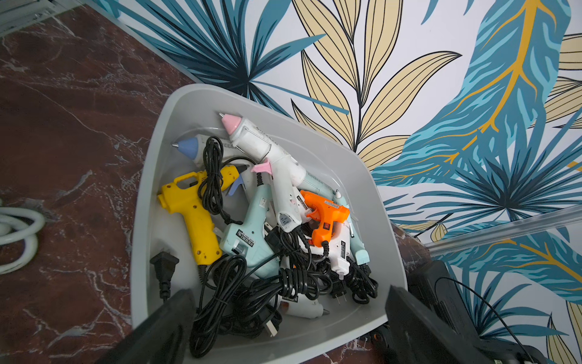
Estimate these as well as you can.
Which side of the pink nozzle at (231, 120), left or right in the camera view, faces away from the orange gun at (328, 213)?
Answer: Left
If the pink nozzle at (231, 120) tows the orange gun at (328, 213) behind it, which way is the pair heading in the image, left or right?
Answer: Left
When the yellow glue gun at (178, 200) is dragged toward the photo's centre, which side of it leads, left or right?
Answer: Right
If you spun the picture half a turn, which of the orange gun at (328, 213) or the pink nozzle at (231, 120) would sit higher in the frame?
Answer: The orange gun
